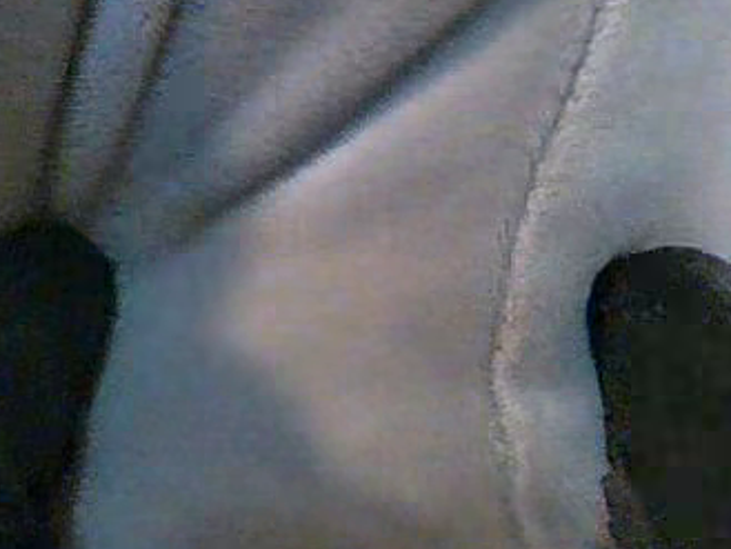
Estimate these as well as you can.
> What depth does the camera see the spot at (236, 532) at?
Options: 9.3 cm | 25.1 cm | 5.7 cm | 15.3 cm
9.3 cm
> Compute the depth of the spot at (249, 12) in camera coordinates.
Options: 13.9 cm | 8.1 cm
8.1 cm
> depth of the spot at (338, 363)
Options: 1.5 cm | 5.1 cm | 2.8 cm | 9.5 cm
9.5 cm
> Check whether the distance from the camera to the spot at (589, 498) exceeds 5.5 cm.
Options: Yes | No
Yes
